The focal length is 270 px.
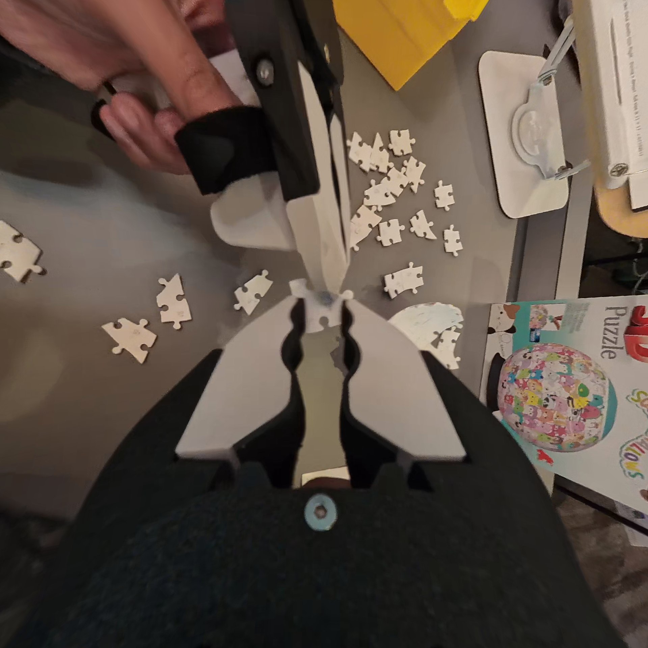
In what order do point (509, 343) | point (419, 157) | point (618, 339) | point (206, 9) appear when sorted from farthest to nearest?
point (509, 343) → point (419, 157) → point (618, 339) → point (206, 9)

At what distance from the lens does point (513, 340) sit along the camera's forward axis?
1.166 ft

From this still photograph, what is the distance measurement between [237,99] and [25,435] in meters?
0.270

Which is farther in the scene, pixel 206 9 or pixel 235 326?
pixel 235 326

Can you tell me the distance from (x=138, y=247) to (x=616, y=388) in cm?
45.2

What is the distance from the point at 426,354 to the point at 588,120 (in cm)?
37.5

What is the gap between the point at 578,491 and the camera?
1.693 meters

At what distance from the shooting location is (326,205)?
112 millimetres

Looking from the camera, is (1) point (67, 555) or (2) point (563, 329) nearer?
(1) point (67, 555)

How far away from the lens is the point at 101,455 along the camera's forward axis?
21.9 centimetres

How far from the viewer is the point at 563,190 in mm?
444

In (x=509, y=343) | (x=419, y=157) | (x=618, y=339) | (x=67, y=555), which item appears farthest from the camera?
(x=509, y=343)

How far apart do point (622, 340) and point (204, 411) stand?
371 mm

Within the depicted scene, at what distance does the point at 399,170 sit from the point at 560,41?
243mm

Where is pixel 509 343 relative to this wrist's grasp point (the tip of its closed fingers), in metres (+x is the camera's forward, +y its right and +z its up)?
(0.217, 0.246, -0.037)

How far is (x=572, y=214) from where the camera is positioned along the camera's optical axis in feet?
1.518

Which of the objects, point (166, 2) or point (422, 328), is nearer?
point (166, 2)

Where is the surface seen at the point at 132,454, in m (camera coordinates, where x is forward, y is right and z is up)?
(0.062, -0.043, -0.029)

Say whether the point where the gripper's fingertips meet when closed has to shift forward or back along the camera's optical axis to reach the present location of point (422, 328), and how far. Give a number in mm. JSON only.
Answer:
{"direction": "forward", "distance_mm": 173}

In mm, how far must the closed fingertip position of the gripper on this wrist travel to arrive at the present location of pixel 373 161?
248

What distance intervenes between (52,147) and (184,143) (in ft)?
0.648

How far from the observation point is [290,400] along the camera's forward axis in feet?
0.245

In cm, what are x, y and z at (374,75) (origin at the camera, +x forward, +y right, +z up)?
(30.9, 5.7, 28.2)

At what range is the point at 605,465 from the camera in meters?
0.258

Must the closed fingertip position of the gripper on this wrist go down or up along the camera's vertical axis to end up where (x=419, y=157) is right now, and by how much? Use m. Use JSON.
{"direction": "up", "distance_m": 0.196}

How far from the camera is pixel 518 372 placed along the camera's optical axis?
0.343 metres

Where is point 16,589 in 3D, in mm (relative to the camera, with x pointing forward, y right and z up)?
(170, -193, -166)
